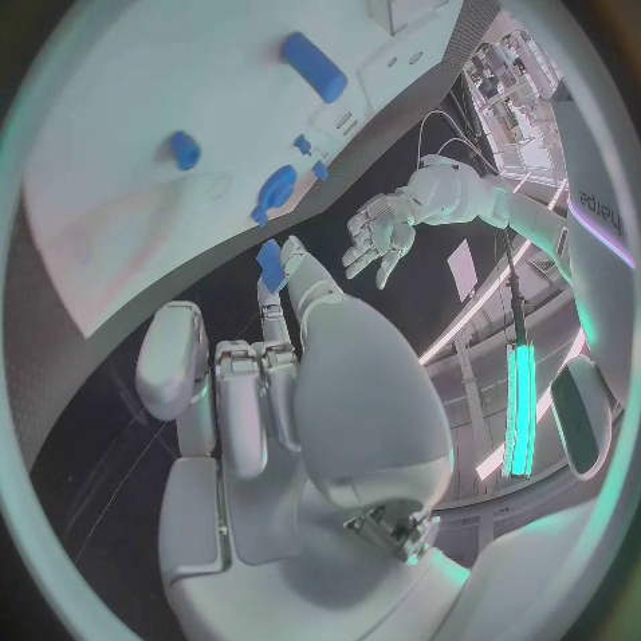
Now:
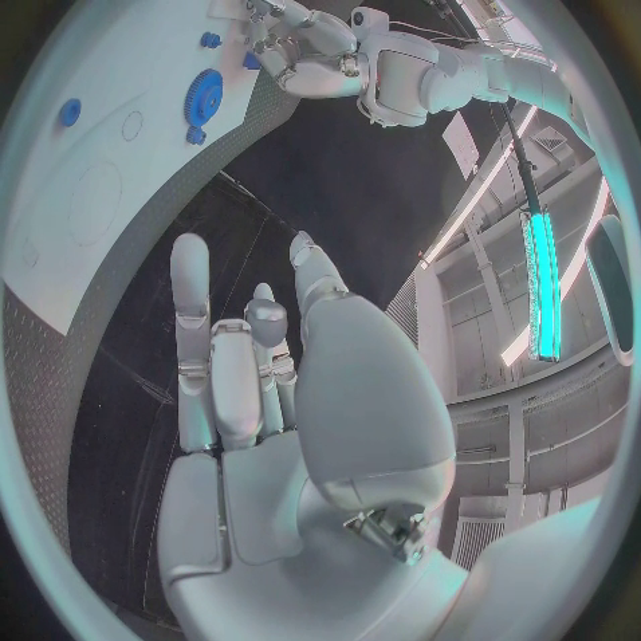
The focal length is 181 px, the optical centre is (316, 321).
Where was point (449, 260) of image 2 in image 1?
[437, 369]
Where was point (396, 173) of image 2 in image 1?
[401, 285]
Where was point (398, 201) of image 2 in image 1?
[399, 311]
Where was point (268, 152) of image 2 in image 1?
[296, 230]
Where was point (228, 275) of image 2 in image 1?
[232, 329]
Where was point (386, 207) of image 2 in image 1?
[387, 314]
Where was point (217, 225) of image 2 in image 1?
[234, 278]
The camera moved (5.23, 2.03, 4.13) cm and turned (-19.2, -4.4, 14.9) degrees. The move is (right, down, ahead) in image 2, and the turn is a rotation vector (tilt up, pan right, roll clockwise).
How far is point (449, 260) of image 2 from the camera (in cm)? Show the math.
Same point in image 1: (437, 369)
Lens distortion: too large to triangulate
Estimated depth ≈ 257.1 cm
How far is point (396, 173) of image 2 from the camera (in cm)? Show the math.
Same point in image 1: (401, 285)
Lens distortion: too large to triangulate
Estimated depth ≈ 80.8 cm
